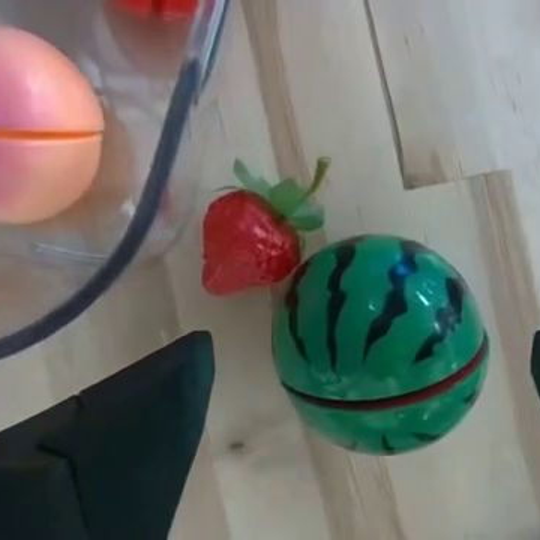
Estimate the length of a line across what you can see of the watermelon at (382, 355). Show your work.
Actual size: about 5.9 cm
Endpoints: (344, 241), (414, 448)
Apparent size = sqrt((414 - 344)^2 + (448 - 241)^2) = 219 px
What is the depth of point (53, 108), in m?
0.121
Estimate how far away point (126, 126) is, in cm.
16.2
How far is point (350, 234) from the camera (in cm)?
17.6
